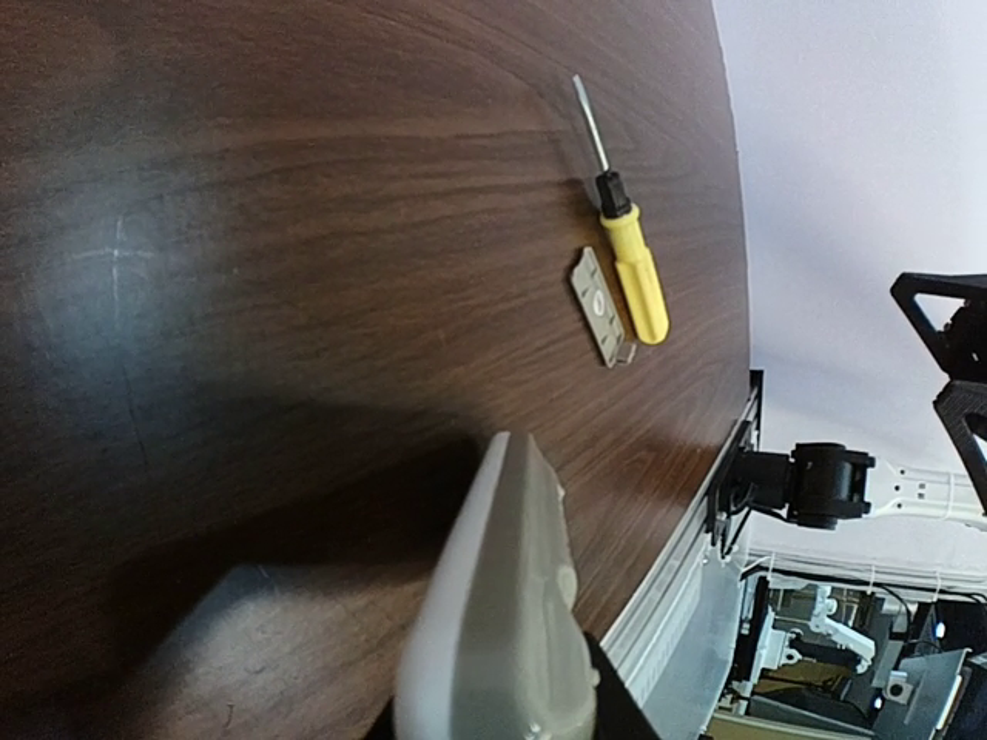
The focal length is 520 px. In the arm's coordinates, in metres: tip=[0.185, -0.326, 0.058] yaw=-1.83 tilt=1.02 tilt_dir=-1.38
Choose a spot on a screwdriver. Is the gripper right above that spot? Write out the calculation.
Screwdriver: at (619, 211)
Where the gripper would land: (341, 584)
Gap right in the image: about 0.139 m
Gap up in the image: about 0.126 m
Image right, in the arm's axes = (cos(yaw), sin(yaw)) = (cos(-1.83), sin(-1.83)) = (-0.256, -0.967)
Image up, in the arm's axes = (-sin(yaw), cos(yaw)) = (0.967, -0.256)
Move = gap right * image right + gap up * image up = 0.139 * (-0.256, -0.967) + 0.126 * (0.967, -0.256) = (0.086, -0.167) m
New position = tip + move = (0.185, -0.326) + (0.086, -0.167) = (0.271, -0.493) m
Distance to move = sqrt(0.086^2 + (-0.167)^2) = 0.188 m
Lined up (within 0.02 m)? 0.188 >= 0.02, so no
